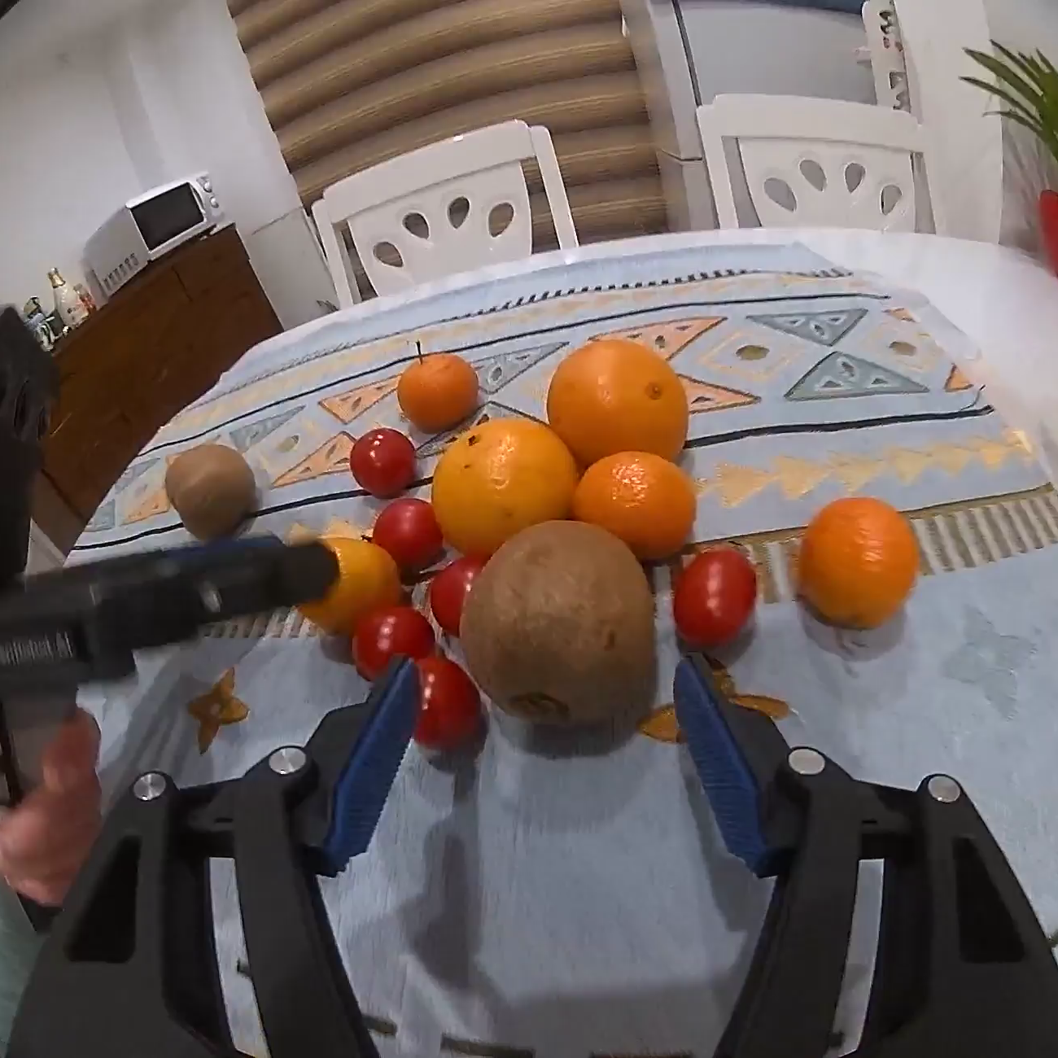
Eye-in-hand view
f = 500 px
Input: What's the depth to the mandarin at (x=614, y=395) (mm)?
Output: about 179 millimeters
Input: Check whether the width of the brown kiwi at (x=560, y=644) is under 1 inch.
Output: no
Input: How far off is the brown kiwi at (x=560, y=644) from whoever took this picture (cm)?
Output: about 11.4 centimeters
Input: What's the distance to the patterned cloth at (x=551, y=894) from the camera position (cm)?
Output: about 11.2 centimeters
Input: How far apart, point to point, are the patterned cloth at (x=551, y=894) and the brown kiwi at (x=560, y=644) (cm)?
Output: about 7.3 centimeters
